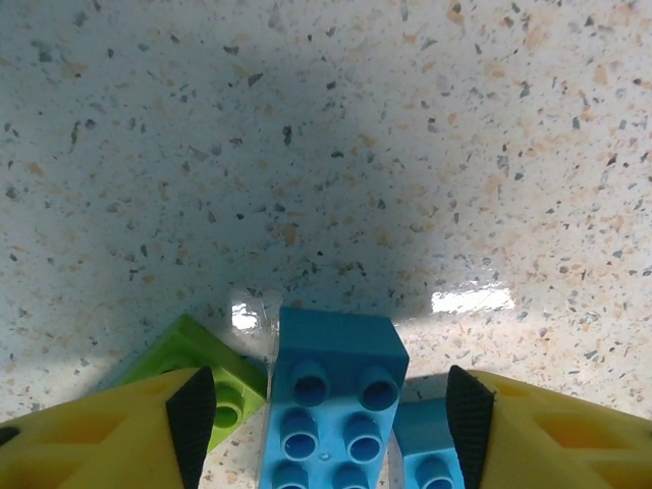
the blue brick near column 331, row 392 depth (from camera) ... 9.6 cm.
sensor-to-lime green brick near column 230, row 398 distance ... 10.1 cm.
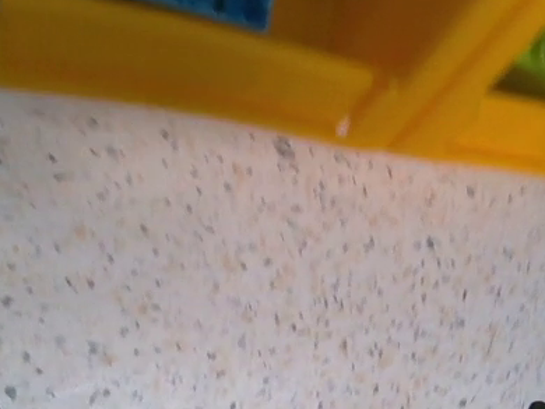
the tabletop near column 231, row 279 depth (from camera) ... 18.3 cm.
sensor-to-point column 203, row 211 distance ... 17.6 cm.
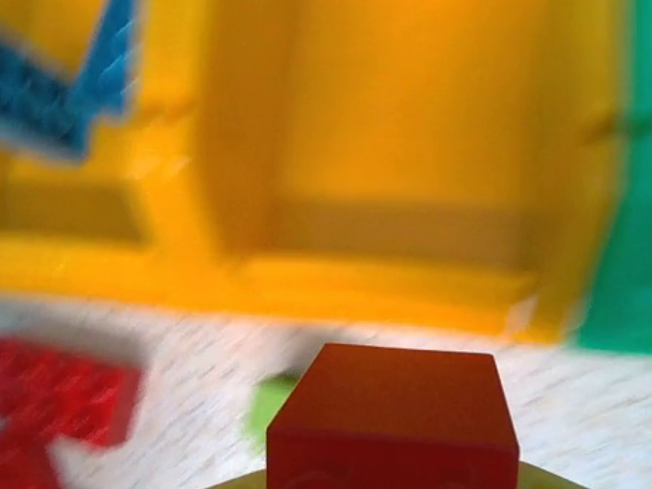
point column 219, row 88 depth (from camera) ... 17.7 cm.
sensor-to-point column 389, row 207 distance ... 22.4 cm.
